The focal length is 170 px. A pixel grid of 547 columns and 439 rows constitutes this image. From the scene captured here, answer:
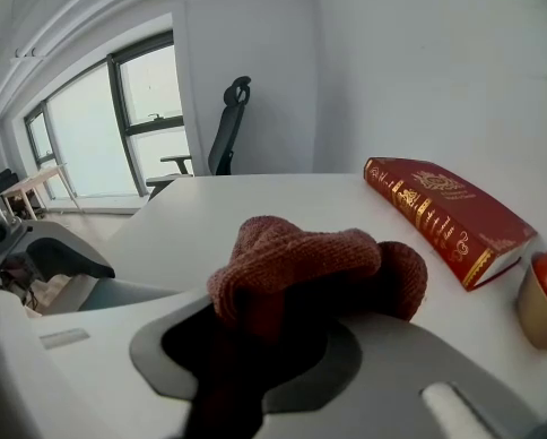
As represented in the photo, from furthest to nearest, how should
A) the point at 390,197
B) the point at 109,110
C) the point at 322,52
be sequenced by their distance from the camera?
the point at 109,110, the point at 322,52, the point at 390,197

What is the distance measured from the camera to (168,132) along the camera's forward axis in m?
1.470

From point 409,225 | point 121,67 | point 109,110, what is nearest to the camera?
point 409,225

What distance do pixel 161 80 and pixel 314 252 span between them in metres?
2.082

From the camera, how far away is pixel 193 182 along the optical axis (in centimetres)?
36.2

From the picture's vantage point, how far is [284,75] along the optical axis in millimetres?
1009

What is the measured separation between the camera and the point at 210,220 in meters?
0.242

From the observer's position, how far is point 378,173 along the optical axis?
0.287 metres

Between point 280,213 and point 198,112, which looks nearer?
point 280,213

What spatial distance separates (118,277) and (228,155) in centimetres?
88.9

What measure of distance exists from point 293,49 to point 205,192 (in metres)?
1.327

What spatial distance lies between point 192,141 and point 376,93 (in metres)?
1.346

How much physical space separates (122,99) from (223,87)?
1.321 meters

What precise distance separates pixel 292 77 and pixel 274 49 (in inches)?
9.83

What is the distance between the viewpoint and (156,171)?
1.712 metres

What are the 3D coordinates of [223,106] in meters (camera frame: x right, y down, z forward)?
(-0.375, -0.874, 1.124)

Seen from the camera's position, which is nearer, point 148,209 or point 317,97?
point 148,209

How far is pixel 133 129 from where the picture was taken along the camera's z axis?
138.4 centimetres

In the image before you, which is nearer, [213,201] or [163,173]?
[213,201]

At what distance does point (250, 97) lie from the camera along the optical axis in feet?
3.605

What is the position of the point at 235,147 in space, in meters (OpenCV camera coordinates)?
(-0.308, -0.598, 1.319)

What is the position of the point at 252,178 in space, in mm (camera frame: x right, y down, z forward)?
(-46, -92, 369)

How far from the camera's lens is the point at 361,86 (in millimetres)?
551
